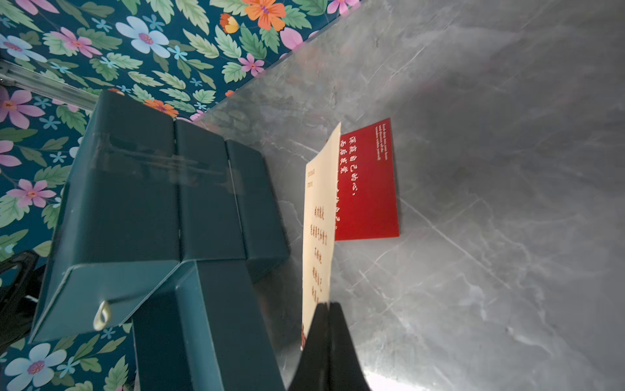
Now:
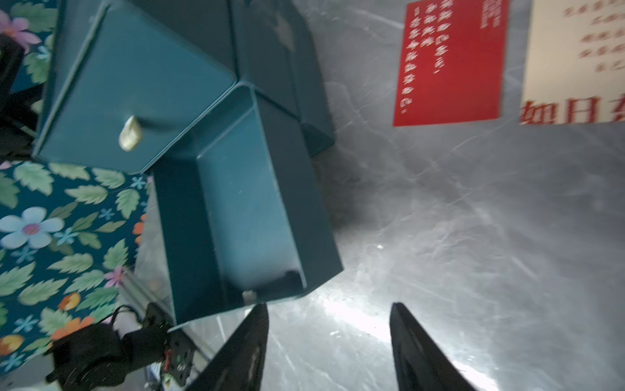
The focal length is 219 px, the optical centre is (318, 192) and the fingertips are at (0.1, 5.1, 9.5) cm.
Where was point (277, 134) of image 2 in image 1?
[219, 289]
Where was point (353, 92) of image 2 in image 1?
[298, 210]
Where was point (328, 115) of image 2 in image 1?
[282, 230]
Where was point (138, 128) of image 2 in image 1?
[108, 306]
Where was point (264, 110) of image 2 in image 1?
[204, 273]
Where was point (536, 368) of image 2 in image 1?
out of view
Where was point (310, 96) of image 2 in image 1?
[260, 226]
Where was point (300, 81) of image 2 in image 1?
[249, 217]
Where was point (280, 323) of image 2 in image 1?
out of view
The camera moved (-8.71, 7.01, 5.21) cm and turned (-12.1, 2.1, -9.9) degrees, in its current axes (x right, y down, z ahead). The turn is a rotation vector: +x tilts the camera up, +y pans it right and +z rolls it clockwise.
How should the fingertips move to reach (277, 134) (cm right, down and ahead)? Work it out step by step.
In image 1: (219, 289)
Lens distortion: small, but non-square pixels can throw off triangulation
Depth ≈ 18.1 cm
Right of the camera ≈ -3.4 cm
Down from the camera ≈ -4.4 cm
From the fingertips = (right, down, depth) - fingertips = (-3.4, -4.4, 18.1) - (0.1, 5.1, 9.5) = (-3.5, -9.5, 8.6) cm
Between the fingers? no
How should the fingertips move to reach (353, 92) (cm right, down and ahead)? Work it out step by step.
In image 1: (298, 210)
Lens distortion: small, but non-square pixels can throw off triangulation
Depth ≈ 28.9 cm
Right of the camera ≈ 4.6 cm
Down from the camera ≈ -12.2 cm
From the fingertips = (right, down, depth) - fingertips = (4.6, -12.2, 28.9) - (0.1, 5.1, 9.5) = (4.5, -17.3, 19.4) cm
Between the fingers? no
